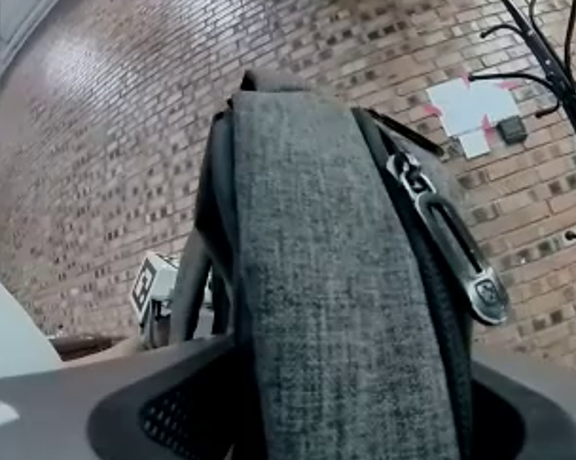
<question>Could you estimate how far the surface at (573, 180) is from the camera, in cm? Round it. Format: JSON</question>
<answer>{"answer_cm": 69}</answer>
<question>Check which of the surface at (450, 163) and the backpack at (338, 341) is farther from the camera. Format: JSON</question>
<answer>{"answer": "surface at (450, 163)"}</answer>
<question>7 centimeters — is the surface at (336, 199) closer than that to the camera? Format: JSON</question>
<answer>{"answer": false}</answer>
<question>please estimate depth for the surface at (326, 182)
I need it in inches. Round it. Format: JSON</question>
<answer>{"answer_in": 3}</answer>
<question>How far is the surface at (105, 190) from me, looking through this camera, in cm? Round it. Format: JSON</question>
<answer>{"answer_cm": 165}</answer>
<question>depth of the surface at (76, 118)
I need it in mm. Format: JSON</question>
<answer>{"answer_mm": 1930}</answer>
